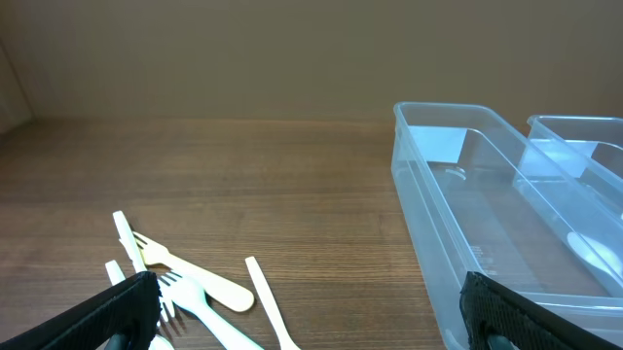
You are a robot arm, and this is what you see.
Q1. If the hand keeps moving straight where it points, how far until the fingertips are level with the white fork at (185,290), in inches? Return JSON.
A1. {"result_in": 5.0}

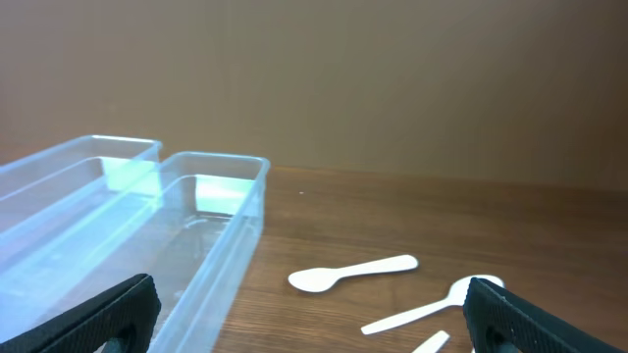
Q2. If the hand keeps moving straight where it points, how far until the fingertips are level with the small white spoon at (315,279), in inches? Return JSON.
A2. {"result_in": 8.0}

